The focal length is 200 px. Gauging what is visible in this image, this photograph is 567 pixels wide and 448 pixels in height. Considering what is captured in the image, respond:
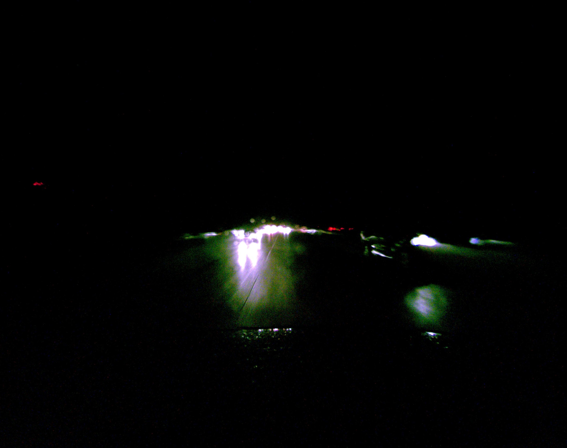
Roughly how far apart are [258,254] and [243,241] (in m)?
12.9

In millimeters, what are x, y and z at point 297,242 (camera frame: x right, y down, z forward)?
(1458, 1815, 23027)

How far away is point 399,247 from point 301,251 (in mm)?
6250

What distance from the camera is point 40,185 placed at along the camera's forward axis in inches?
682

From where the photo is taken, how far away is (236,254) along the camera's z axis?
43.9 feet

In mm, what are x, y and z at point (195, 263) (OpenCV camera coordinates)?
(-4511, 1918, 10128)

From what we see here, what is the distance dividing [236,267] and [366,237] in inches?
251

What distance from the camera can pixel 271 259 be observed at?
34.7 ft

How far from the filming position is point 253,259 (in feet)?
35.4

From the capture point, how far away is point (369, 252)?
9397 mm

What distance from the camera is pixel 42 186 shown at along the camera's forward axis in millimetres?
16542

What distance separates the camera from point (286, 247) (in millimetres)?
16754

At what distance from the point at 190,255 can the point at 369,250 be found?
37.3 ft

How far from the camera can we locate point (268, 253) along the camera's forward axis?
1335cm

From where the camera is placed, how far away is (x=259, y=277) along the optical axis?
1160mm

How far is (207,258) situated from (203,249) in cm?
500

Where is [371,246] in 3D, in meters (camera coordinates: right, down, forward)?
(4.02, 0.94, 9.26)

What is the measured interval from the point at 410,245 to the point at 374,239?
1.41m
